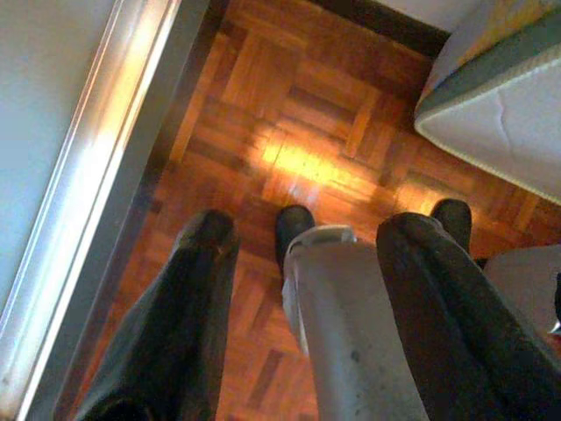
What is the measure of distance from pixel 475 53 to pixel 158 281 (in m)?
0.407

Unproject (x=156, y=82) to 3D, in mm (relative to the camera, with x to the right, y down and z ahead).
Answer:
(-174, -174, 487)

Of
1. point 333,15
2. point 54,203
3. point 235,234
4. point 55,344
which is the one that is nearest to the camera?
point 235,234

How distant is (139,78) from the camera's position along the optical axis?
463 mm

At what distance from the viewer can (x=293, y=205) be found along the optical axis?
616 mm

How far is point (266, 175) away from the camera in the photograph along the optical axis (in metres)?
0.614

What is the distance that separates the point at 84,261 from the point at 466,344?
0.544m

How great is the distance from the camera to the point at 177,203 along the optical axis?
60.6 centimetres

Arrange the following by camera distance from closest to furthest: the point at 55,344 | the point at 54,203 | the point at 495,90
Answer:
the point at 495,90 < the point at 54,203 < the point at 55,344

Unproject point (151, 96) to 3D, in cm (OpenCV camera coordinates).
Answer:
(-18.2, -15.5, 48.9)

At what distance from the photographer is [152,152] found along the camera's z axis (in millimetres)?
527

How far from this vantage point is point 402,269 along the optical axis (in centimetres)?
8.6

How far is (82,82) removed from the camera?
0.425 m

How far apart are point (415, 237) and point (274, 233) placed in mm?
540

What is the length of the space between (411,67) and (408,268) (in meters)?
0.610

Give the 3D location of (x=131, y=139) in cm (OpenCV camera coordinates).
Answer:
(-20.9, -9.8, 48.9)

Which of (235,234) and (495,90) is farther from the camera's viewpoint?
(495,90)

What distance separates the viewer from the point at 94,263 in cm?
51.2

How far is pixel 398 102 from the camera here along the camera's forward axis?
609mm

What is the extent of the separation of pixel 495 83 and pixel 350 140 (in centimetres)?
30.0

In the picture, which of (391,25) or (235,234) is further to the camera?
(391,25)

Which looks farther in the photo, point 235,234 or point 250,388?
point 250,388

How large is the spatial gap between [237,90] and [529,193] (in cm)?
54.3
